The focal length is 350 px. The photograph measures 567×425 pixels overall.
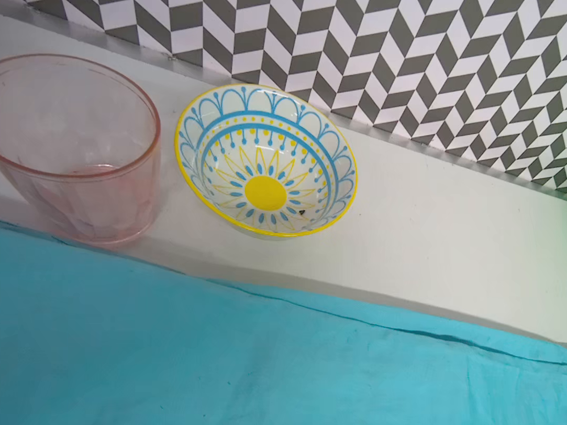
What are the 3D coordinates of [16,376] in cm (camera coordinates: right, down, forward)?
(-14.0, 8.5, 22.4)

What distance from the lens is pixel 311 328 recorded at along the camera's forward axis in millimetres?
268

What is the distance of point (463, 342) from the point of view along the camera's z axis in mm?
287

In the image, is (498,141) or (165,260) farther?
(498,141)

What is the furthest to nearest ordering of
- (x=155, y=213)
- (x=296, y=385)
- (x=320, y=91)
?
1. (x=320, y=91)
2. (x=155, y=213)
3. (x=296, y=385)

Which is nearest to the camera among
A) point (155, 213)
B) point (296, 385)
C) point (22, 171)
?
point (22, 171)

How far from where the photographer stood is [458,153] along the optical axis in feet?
1.411

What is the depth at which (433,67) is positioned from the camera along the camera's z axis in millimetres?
348

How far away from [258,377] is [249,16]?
281mm

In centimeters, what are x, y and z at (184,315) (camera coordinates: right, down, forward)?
(-6.2, 6.5, 24.9)

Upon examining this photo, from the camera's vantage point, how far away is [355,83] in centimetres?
37.4

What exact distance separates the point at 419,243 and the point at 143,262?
0.804ft

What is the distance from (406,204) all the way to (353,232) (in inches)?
3.06

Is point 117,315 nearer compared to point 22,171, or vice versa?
point 22,171

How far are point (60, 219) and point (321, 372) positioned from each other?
0.187 metres

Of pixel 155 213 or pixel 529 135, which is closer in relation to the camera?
pixel 155 213

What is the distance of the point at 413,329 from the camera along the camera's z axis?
0.284m

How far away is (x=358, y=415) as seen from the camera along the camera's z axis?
0.240 m

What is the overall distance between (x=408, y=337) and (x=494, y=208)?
0.749ft

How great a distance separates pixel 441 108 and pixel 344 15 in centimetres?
14.6

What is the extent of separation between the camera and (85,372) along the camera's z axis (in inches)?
9.01

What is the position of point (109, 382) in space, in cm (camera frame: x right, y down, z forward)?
(-9.8, 9.5, 22.8)

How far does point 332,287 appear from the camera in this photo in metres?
0.295
